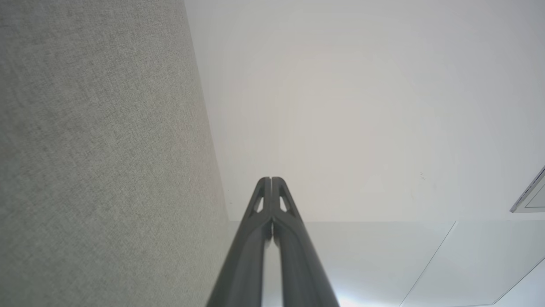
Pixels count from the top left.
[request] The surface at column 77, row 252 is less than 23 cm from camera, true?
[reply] Yes.
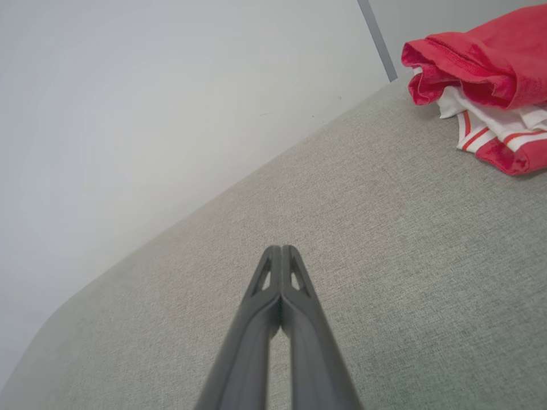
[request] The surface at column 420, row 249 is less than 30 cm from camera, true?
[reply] Yes.
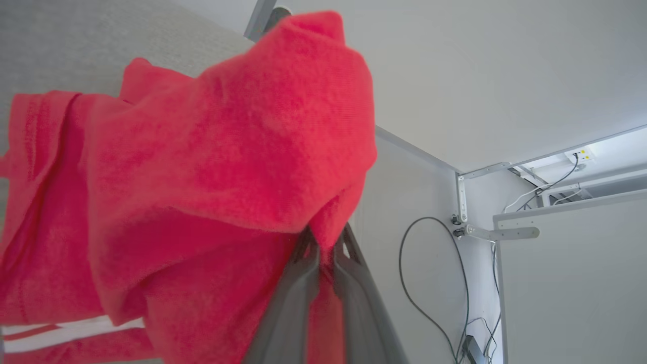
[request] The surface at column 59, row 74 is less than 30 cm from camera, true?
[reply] Yes.
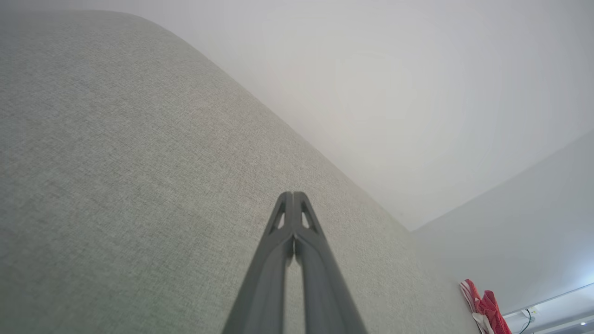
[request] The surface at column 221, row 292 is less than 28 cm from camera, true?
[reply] Yes.
